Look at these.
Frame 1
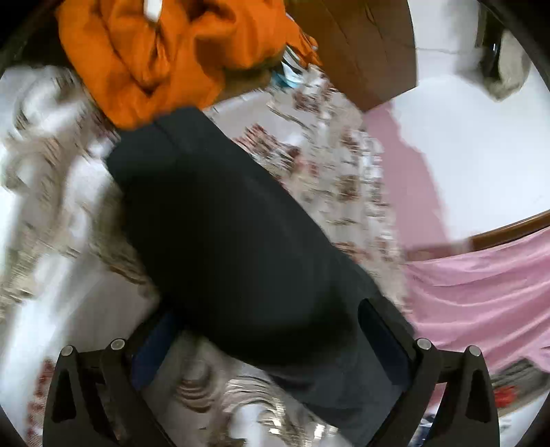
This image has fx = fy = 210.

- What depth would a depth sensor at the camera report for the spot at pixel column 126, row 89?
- approx. 8.9 centimetres
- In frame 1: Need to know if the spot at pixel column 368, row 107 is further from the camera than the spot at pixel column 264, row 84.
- yes
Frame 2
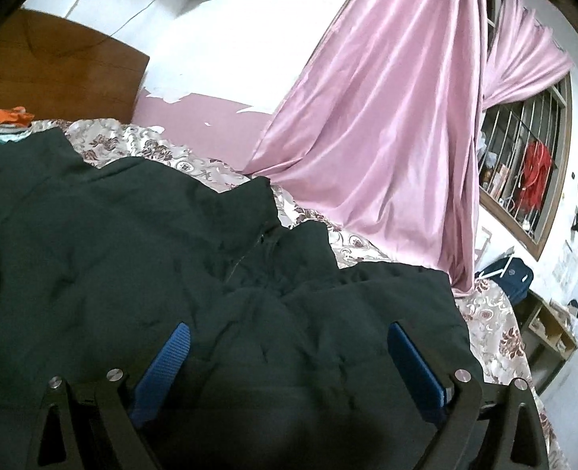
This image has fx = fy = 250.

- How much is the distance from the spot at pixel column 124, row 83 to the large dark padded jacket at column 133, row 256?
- approx. 131.9 centimetres
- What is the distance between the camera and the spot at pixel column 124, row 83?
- approx. 88.4 centimetres
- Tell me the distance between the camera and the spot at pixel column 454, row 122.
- approx. 82.5 centimetres
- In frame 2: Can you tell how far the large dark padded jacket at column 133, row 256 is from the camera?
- approx. 16.4 centimetres
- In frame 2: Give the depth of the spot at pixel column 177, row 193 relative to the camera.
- approx. 27.3 centimetres
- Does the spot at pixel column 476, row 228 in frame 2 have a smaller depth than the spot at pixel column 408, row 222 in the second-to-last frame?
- yes
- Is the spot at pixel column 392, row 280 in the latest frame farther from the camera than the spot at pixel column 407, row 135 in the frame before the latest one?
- no
